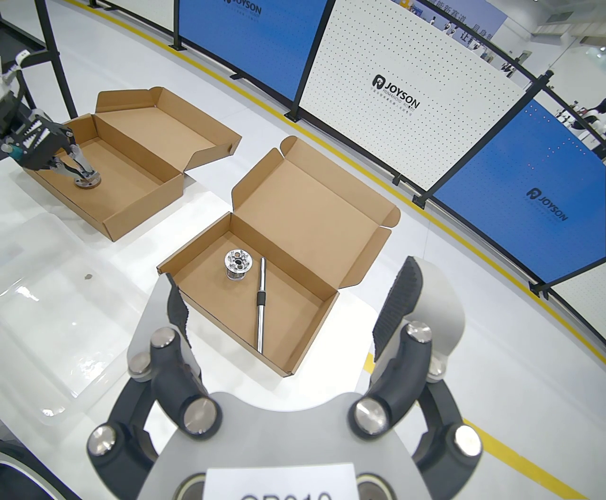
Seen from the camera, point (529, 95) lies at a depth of 109.0 cm.
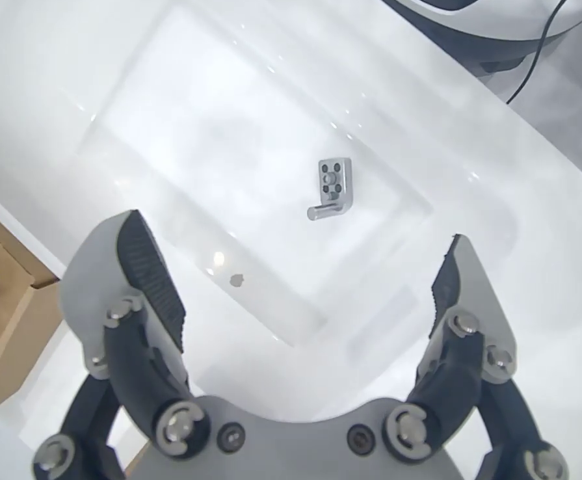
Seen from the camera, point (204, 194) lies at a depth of 25.5 cm.
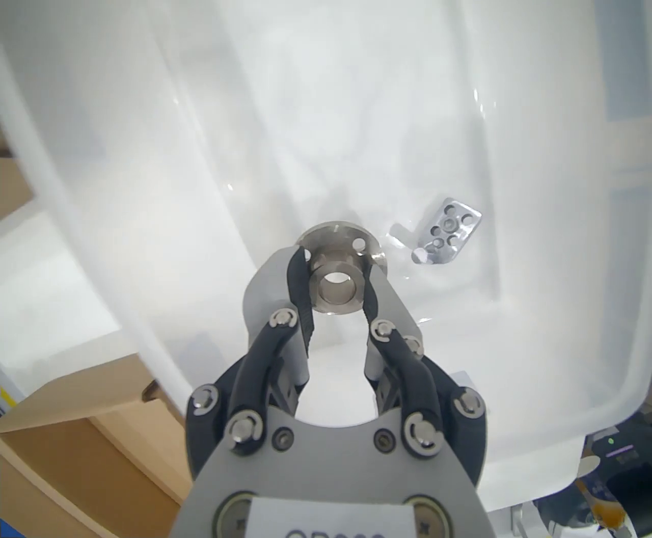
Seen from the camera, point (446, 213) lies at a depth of 15.9 cm.
